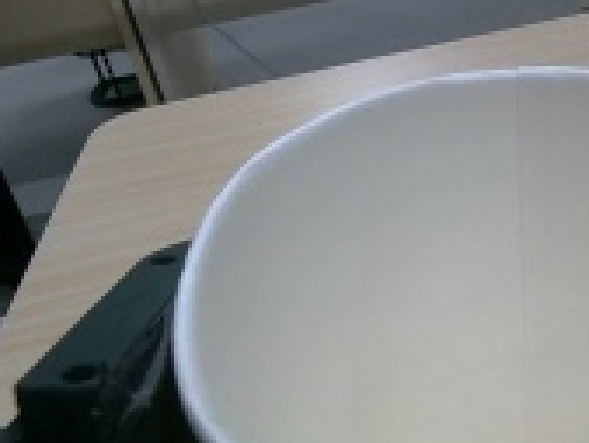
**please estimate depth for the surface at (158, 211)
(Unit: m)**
It's roughly 0.318 meters from the lens.

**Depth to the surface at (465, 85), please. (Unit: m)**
Estimated at 0.093 meters.

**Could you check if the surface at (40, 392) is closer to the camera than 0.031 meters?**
No

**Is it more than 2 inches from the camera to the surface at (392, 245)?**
Yes

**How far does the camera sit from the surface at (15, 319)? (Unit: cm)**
The depth is 27.7 centimeters.

